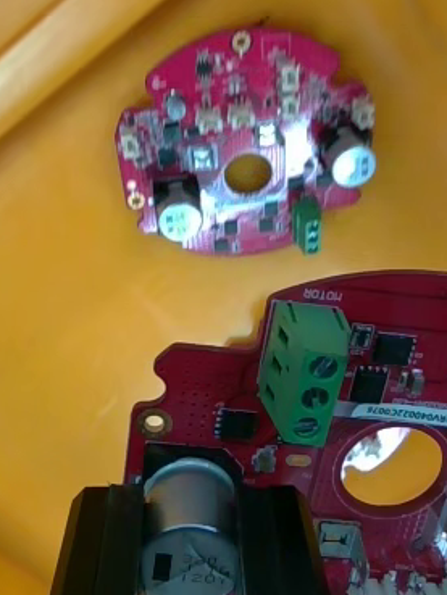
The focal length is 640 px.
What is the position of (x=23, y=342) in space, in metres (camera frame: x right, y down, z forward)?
(-0.083, 0.019, 0.266)

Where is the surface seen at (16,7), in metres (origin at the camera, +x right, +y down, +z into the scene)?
(-0.049, -0.068, 0.139)

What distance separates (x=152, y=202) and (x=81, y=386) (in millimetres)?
97

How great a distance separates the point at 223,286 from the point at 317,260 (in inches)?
1.56

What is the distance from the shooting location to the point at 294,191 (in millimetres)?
238

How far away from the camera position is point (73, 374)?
278 mm

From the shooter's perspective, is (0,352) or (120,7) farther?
(0,352)

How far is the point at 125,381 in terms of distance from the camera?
0.930ft

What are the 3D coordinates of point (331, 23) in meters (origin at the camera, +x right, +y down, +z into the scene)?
(0.038, -0.095, 0.210)

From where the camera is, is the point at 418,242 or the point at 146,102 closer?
the point at 146,102

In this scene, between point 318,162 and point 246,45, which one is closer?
point 246,45

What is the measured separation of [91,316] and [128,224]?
0.148 ft

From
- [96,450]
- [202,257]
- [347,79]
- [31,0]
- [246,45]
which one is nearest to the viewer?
[31,0]

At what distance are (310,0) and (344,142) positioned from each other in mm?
50

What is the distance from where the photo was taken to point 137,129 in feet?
0.691

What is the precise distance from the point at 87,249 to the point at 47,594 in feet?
0.667

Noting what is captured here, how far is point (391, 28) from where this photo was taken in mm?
214

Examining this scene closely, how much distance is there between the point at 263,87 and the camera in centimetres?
20.7

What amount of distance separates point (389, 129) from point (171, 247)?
95 mm

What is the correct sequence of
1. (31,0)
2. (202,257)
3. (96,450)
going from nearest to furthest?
(31,0) → (202,257) → (96,450)

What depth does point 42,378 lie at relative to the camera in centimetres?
27.7

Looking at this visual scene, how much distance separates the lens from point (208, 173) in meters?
0.228

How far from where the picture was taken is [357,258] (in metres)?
0.263
